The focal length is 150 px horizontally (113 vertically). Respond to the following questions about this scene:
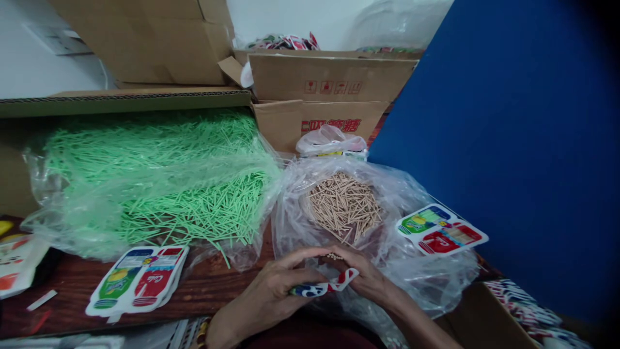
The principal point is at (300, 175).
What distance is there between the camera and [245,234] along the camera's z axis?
39.5 centimetres

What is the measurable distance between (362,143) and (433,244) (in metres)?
0.413

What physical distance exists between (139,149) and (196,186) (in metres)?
0.184

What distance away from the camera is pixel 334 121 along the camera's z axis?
1.951 feet

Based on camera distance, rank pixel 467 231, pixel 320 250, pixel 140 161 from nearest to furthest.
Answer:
pixel 320 250 < pixel 467 231 < pixel 140 161

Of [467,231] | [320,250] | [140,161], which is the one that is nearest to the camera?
[320,250]

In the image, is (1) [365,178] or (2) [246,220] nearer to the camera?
(2) [246,220]

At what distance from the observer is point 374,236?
402mm

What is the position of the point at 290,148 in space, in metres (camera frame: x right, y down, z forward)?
(-0.035, -0.131, 0.556)

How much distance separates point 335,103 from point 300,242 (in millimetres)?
581

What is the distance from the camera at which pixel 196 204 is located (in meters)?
0.432

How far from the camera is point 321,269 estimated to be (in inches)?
12.06

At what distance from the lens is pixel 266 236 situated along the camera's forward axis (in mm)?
399

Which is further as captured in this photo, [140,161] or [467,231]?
[140,161]

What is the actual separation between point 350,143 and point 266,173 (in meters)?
0.320

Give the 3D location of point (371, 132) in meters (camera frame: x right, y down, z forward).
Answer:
(0.327, -0.264, 0.700)

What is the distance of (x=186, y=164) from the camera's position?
1.356 feet

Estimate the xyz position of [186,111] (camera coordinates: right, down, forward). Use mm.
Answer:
(-334, -250, 445)

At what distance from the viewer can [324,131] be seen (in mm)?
598

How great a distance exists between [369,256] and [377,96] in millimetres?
649

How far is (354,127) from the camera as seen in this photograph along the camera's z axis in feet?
2.100

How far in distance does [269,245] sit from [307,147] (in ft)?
1.162

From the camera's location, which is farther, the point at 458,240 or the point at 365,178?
the point at 365,178
